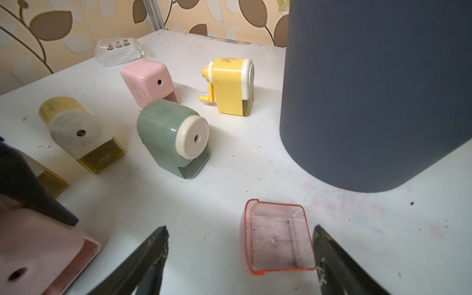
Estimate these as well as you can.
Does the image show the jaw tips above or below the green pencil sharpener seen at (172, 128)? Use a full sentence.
In the image, the jaw tips are below the green pencil sharpener seen at (172, 128).
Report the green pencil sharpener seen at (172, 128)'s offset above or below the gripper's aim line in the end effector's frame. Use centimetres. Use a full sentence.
The TCP, moving up or down in the gripper's frame to center on the green pencil sharpener seen at (172, 128), needs to go 2.4cm up.
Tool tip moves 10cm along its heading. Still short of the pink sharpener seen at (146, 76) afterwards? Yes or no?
Yes
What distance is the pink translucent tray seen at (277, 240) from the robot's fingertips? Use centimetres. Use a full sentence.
From the fingertips, the distance to the pink translucent tray comes to 10.3cm.
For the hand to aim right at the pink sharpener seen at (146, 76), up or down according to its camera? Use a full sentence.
Judging by the wrist camera, the tool tip reaches alignment with the pink sharpener seen at (146, 76) by moving up.
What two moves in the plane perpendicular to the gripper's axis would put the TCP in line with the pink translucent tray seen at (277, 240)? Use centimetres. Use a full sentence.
To center the pink translucent tray seen at (277, 240) on the tool axis, the gripper moves 4.0cm right and 7.7cm down.
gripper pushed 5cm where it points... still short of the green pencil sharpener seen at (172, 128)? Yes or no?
Yes
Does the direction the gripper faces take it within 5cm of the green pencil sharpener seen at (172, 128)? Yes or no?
No
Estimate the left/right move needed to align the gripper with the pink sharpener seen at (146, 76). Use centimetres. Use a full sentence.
Lining my fingers up with the pink sharpener seen at (146, 76) takes a sideways move of 15.5cm left.
